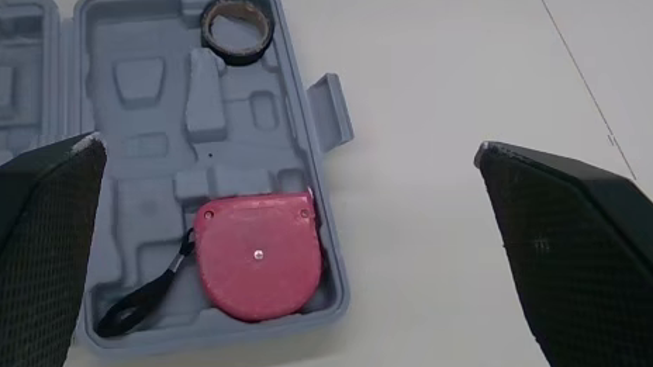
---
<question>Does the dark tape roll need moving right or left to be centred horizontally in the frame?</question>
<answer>Right.</answer>
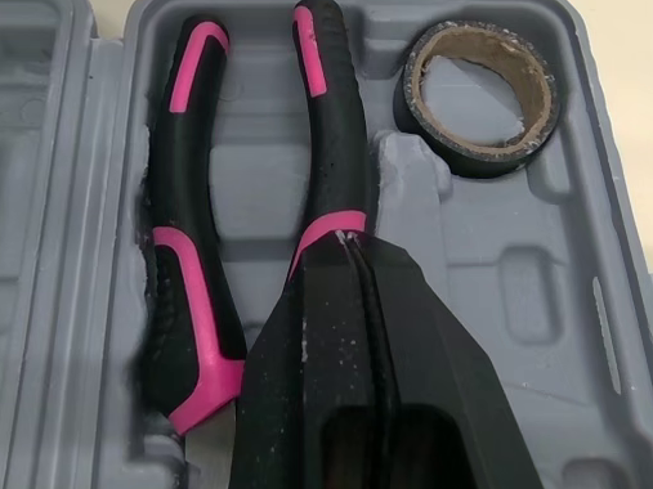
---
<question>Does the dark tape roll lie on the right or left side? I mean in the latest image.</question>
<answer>Right.</answer>
